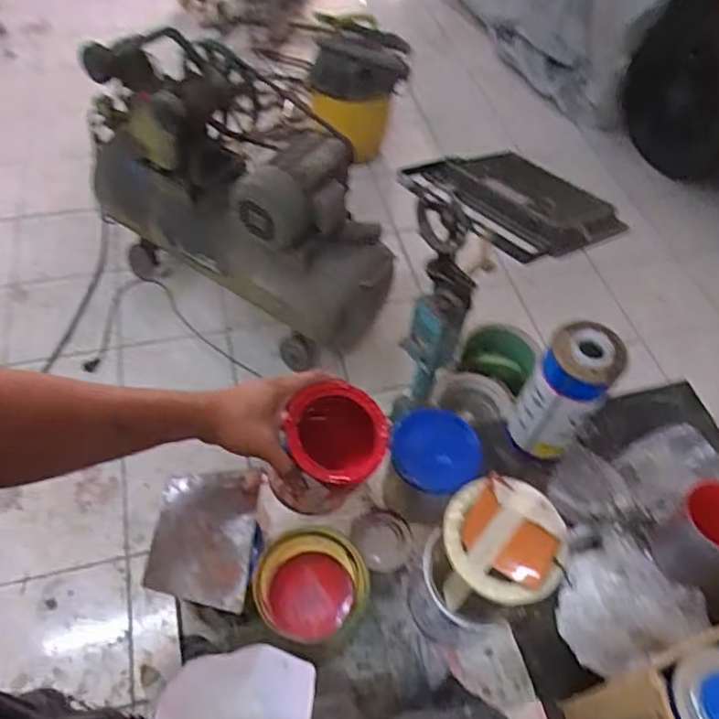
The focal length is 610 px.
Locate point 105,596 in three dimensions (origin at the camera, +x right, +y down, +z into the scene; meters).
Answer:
(-0.572, 0.535, 1.375)

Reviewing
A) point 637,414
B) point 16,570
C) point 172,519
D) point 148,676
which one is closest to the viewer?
point 172,519

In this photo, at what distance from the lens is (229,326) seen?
1.81 metres

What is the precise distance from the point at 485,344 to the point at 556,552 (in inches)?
46.45

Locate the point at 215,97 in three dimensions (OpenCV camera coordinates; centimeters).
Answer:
(-35.7, -64.9, 151.2)

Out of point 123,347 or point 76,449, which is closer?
point 76,449

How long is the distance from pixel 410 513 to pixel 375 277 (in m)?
0.80

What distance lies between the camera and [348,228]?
1588 millimetres

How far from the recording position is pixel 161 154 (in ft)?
4.99

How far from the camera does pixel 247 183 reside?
131.3 cm

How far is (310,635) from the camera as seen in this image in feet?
1.74

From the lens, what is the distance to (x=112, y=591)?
4.544ft

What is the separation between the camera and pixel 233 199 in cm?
139.1

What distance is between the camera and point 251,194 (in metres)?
1.33

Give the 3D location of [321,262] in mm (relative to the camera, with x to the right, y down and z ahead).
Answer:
(-92, -234, 1476)

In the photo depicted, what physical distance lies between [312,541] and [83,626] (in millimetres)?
1014

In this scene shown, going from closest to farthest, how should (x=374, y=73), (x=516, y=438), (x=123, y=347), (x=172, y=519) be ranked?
(x=172, y=519) < (x=516, y=438) < (x=123, y=347) < (x=374, y=73)

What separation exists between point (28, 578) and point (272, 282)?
0.90m

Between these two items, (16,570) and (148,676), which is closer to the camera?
(148,676)

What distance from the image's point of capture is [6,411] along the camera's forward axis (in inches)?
18.04

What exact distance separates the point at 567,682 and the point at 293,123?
2.53 metres

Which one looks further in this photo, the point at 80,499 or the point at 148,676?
the point at 80,499

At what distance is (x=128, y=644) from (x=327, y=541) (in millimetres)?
974
